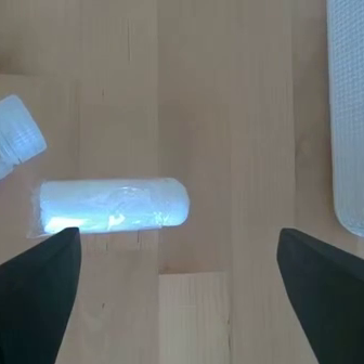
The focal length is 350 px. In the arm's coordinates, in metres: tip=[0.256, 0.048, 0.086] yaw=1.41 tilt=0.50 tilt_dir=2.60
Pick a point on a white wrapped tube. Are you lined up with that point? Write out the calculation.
White wrapped tube: pixel (113, 206)
Spot straight below the gripper: (128, 245)
Gap right in the image ≈ -0.011 m
Gap up in the image ≈ 0.020 m
Image right, in the arm's axes = (cos(yaw), sin(yaw)) = (cos(1.41), sin(1.41)) = (0.160, 0.987)
Image up, in the arm's axes = (-sin(yaw), cos(yaw)) = (-0.987, 0.160)
Move = gap right * image right + gap up * image up = -0.011 * (0.160, 0.987) + 0.020 * (-0.987, 0.160) = (-0.022, -0.008) m
Target = tip + move = (0.256, 0.048) + (-0.022, -0.008) = (0.234, 0.040) m
Distance to move = sqrt((-0.022)^2 + (-0.008)^2) = 0.023 m
Lined up (within 0.02 m)? 0.023 >= 0.02, so no
